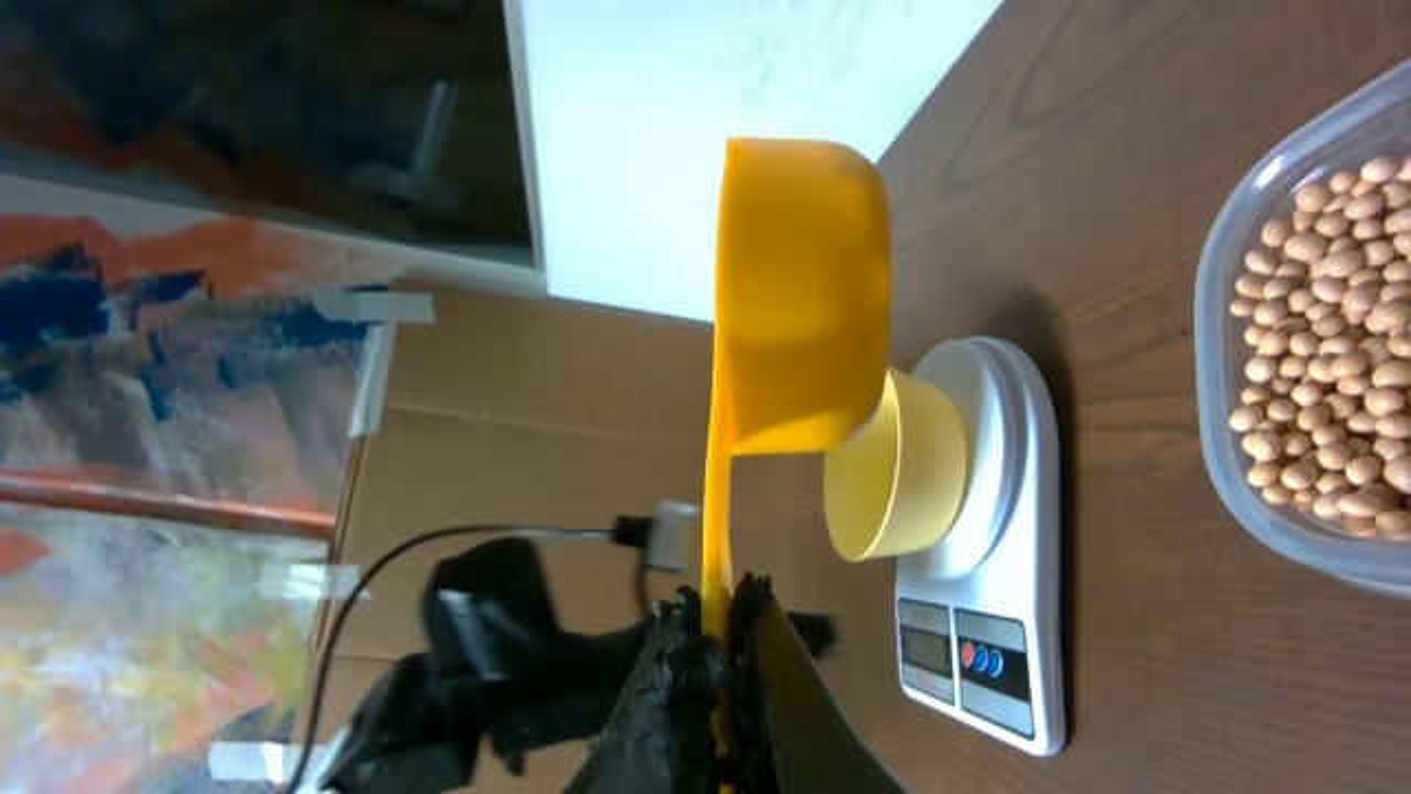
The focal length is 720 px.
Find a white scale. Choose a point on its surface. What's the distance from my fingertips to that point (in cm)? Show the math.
Where the fingertips would meet: at (697, 656), depth ~ 9.5 cm
White scale: at (977, 585), depth ~ 38.9 cm
Forward = object depth - fingertip depth = 38.9 - 9.5 = 29.4 cm
Right of the fingertips ~ 15.2 cm
Down from the fingertips ~ 7.0 cm
Straight-line distance = sqrt(forward**2 + right**2 + down**2) = sqrt(29.4**2 + 15.2**2 + 7.0**2) = 33.8 cm
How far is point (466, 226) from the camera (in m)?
1.217
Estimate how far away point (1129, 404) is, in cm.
32.9
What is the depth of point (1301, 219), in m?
0.190
